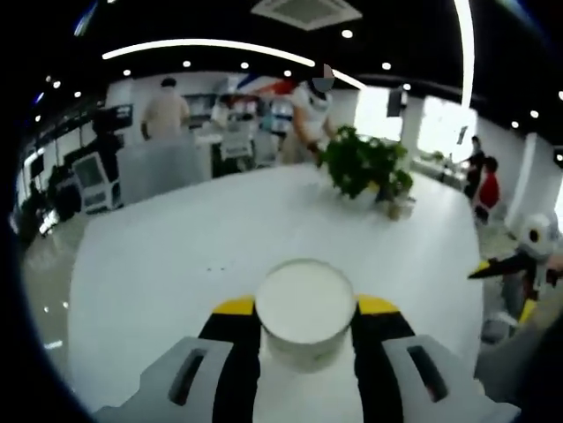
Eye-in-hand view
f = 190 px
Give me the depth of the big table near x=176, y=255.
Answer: approximately 42.9 cm
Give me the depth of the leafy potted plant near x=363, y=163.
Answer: approximately 54.4 cm
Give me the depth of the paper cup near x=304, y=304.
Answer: approximately 8.5 cm
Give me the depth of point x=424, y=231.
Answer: approximately 56.6 cm
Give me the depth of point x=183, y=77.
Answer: approximately 327.8 cm
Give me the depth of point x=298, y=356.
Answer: approximately 8.4 cm
